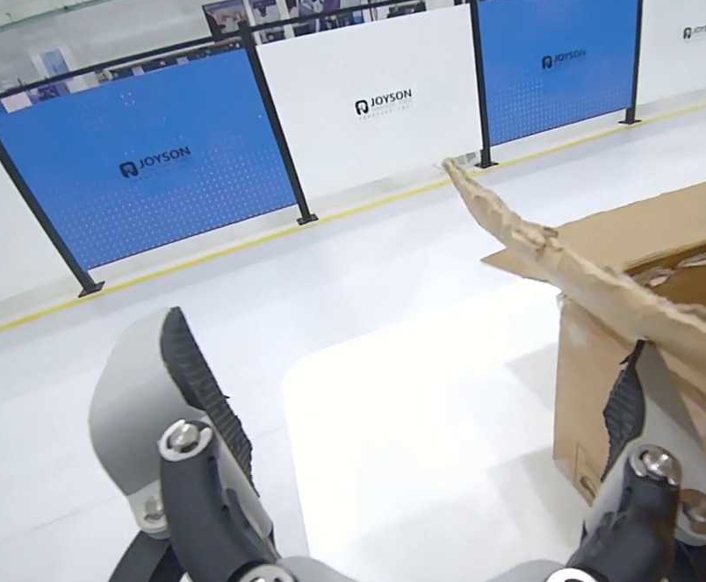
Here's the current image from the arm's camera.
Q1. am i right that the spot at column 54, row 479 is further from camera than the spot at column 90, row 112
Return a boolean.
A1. False

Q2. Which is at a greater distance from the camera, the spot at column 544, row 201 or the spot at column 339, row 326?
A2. The spot at column 544, row 201

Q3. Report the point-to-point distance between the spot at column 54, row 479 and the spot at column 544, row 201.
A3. Roughly 2.61 meters

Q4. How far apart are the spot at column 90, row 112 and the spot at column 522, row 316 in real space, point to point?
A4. Roughly 2.77 meters

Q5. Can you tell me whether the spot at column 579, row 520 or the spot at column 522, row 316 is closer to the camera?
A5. The spot at column 579, row 520

